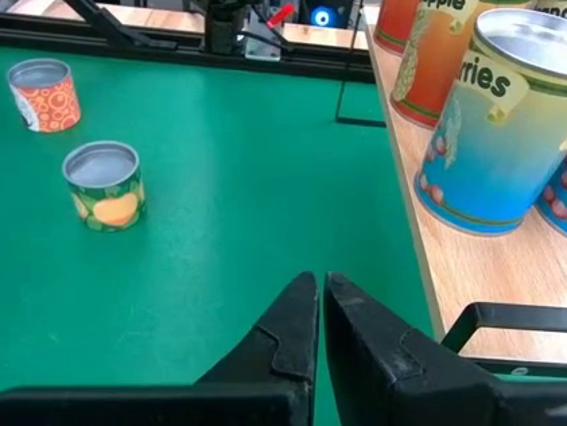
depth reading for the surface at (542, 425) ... 36 mm.
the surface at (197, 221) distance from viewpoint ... 427 mm.
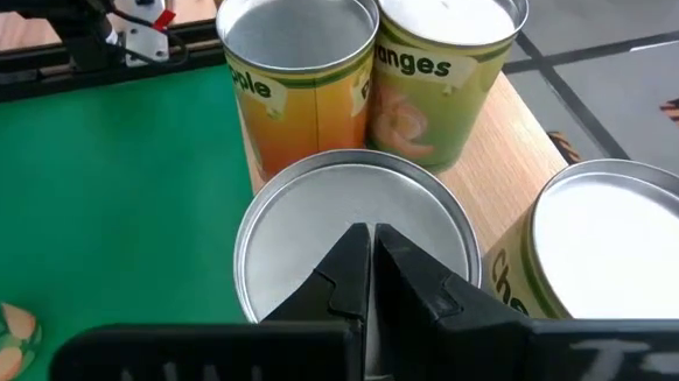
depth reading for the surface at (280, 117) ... 163 mm.
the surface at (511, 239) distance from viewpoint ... 126 mm.
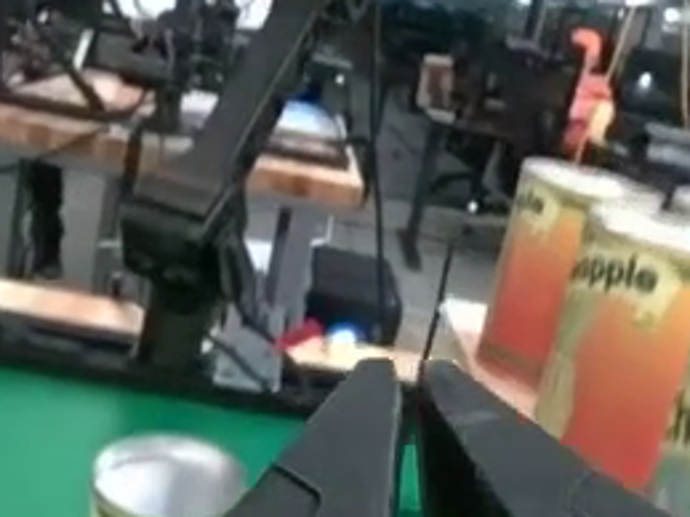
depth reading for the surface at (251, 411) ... 648 mm.
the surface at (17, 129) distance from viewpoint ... 1575 mm.
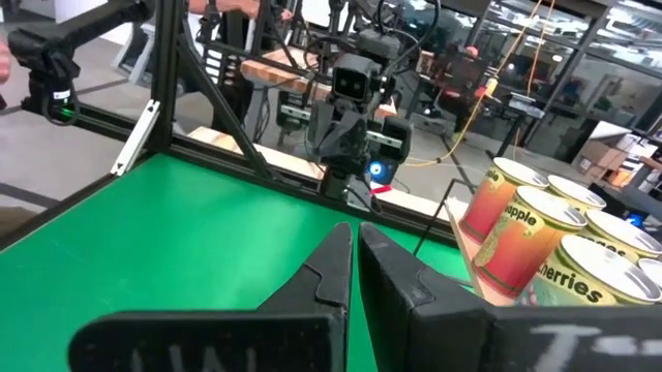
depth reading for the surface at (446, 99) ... 4225 mm.
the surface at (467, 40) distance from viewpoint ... 3926 mm.
